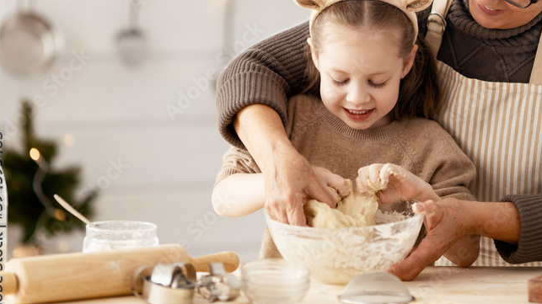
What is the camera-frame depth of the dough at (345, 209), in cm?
218.2
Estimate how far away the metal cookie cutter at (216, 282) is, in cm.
204.2
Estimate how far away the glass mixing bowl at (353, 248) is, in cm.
211.9
